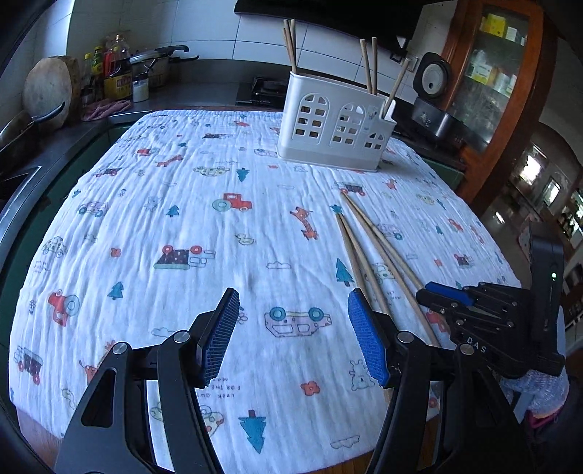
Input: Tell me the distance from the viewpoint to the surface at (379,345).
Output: The camera is 2.9 in from the surface at (379,345).
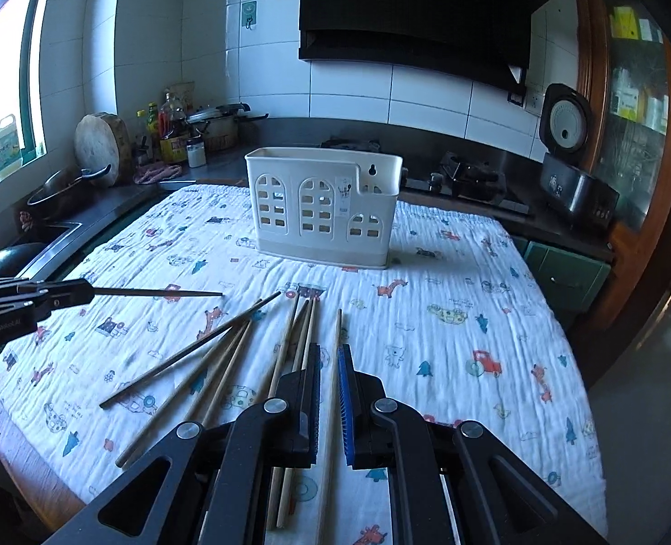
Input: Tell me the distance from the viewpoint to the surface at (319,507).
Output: The camera is 5.7 in from the surface at (319,507).
